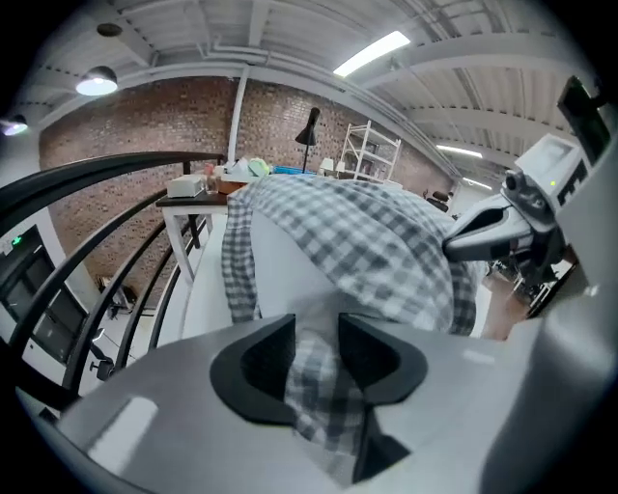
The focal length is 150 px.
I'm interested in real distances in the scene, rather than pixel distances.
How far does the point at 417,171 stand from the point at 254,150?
4646 mm

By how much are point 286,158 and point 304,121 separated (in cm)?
80.9

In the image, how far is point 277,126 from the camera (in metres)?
2.166

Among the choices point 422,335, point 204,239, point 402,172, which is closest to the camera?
point 422,335

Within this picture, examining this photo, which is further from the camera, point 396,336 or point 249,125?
point 249,125

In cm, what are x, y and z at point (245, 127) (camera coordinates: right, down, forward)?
(-115.0, -197.6, 199.0)

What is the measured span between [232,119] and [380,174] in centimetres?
306.2

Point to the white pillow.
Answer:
(281,261)

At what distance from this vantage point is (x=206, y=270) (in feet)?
0.741

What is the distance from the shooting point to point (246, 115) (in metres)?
1.878

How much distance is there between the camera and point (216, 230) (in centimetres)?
34.7

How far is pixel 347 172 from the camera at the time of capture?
2.722m

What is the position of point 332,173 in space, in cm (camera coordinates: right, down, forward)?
(42.3, -148.9, 293.0)

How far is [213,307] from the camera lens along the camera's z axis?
174 mm

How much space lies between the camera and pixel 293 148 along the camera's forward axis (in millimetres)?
2460

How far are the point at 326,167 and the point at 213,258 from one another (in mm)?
2281

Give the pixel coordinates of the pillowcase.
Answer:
(367, 242)

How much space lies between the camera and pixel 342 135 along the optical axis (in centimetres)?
262.1

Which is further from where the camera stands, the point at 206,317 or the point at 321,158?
the point at 321,158
